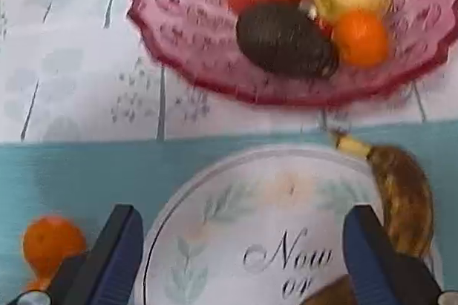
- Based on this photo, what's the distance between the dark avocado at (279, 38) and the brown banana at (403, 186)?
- 137 mm
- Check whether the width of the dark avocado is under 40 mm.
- no
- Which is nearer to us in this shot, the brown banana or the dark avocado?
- the brown banana
